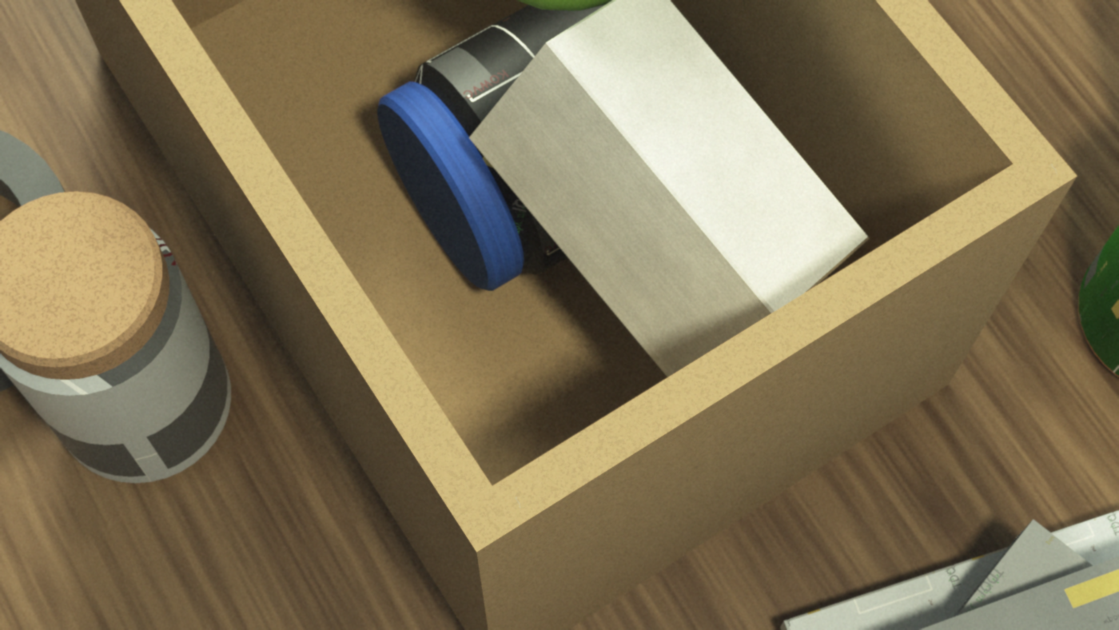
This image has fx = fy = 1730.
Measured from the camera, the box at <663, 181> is 51.3 cm away.
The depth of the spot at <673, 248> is 52.5 cm.
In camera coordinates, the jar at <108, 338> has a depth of 52.4 cm.
